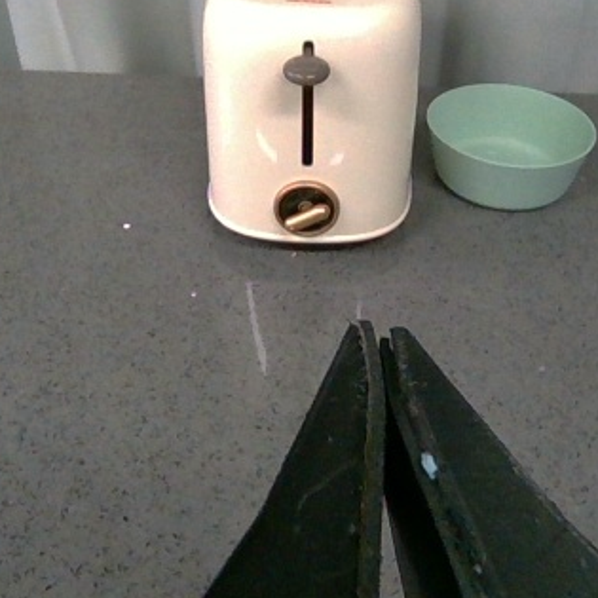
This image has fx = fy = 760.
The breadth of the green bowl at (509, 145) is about 0.114 m.
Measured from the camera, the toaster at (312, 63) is 0.394 m away.
